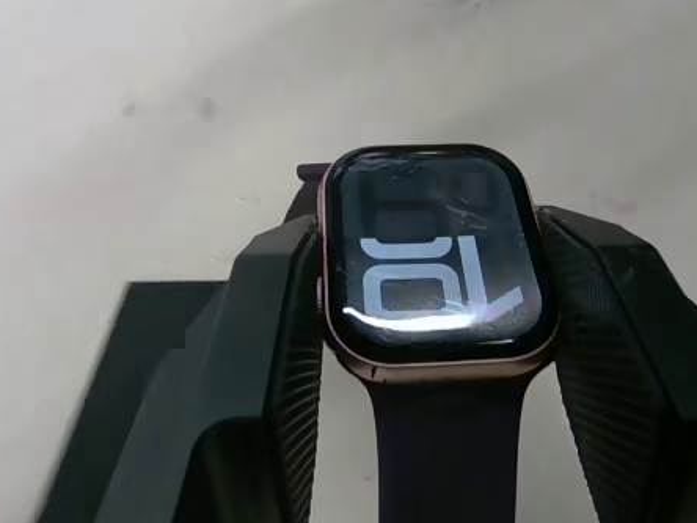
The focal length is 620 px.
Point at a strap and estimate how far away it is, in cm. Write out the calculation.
Position in the image: (446, 435)
Endpoints: (379, 464), (515, 464)
Size in the image = 515 - 379 = 136 px
True size ~ 1.9 cm
Distance = focal length * true size / size in the image = 620 * 1.9 / 136 = 8.7 cm
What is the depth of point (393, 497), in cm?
8.7
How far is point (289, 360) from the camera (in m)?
0.066
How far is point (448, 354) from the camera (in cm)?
8.1
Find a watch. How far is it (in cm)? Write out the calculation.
Position in the image: (440, 302)
Endpoints: (333, 350), (551, 345)
Size in the image = sqrt((551 - 333)**2 + (350 - 345)**2) = 218 px
True size ~ 2.9 cm
Distance = focal length * true size / size in the image = 620 * 2.9 / 218 = 8.2 cm
